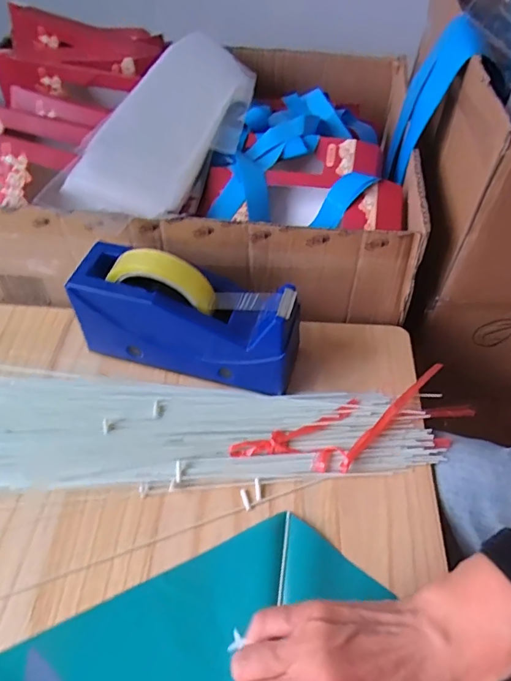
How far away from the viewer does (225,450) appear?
401 mm

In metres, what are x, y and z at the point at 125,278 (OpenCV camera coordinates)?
(-0.111, -0.052, 0.397)

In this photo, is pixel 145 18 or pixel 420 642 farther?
pixel 145 18

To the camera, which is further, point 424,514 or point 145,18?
point 145,18

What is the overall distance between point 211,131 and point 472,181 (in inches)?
10.88

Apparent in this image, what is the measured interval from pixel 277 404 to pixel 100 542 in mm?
183

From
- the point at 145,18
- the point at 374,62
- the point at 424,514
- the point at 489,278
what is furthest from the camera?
the point at 145,18

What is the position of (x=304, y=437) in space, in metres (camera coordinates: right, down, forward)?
(0.043, 0.085, 0.408)

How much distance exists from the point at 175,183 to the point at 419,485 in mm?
368

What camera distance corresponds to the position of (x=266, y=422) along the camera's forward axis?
1.366 ft

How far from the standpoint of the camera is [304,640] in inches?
9.69

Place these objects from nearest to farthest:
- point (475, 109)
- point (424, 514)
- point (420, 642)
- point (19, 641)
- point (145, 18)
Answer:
point (420, 642) < point (19, 641) < point (424, 514) < point (475, 109) < point (145, 18)

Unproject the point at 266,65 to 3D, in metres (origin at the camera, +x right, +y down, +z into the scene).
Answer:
(0.017, -0.401, 0.682)

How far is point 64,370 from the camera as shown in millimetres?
455

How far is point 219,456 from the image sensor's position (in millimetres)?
398

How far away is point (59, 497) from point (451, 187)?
1.547ft

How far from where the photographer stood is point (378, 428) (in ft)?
1.344

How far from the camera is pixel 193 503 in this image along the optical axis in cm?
38.1

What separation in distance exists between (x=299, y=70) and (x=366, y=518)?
2.034ft

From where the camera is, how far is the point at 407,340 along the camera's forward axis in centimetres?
49.3

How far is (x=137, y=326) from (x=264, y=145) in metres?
0.262

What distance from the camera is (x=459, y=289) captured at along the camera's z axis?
0.492 m

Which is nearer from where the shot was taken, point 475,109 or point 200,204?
point 475,109
